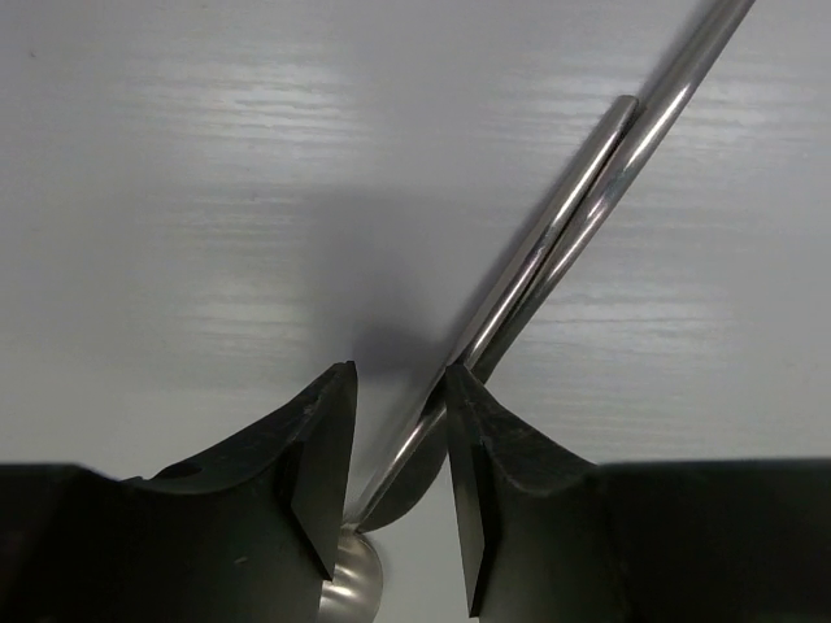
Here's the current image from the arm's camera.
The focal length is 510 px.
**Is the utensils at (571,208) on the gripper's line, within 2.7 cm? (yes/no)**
No

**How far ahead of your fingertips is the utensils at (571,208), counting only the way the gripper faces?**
2.8 cm

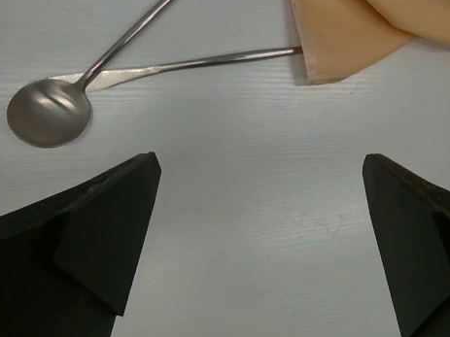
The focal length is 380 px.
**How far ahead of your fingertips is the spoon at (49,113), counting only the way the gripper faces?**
8.7 cm

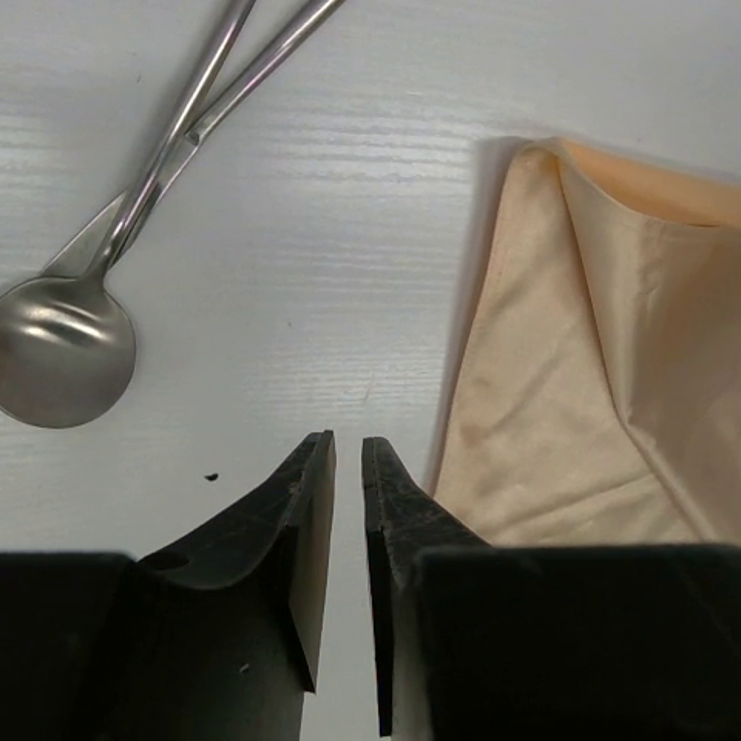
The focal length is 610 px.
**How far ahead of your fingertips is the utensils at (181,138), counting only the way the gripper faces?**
11.4 cm

